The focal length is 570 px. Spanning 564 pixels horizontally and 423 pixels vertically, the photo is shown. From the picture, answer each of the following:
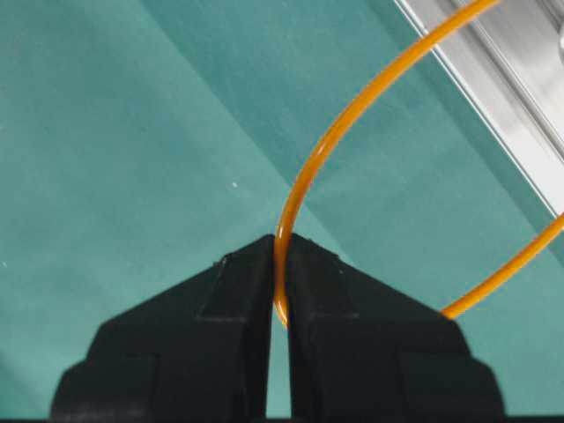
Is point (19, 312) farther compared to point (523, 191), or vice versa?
point (19, 312)

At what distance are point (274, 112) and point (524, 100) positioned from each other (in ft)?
0.375

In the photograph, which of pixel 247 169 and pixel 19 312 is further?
pixel 19 312

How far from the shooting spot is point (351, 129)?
0.925 feet

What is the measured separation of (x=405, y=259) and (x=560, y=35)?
0.422 feet

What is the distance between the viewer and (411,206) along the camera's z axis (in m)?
0.292

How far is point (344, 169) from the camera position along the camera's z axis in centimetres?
29.0

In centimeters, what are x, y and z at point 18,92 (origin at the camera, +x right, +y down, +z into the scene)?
(-13.5, -6.7, 29.8)

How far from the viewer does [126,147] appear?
0.989ft

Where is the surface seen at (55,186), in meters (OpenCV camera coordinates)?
(-0.123, -0.018, 0.315)

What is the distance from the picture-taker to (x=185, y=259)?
0.321 m

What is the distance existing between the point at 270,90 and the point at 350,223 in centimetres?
8.0

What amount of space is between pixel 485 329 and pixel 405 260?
0.197ft

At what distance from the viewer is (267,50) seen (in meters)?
0.274

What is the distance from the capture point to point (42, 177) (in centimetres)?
31.5

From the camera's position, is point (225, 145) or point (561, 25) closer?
point (561, 25)

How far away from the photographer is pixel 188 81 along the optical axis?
0.932 ft

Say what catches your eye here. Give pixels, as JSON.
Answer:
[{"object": "rubber", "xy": [318, 159]}]
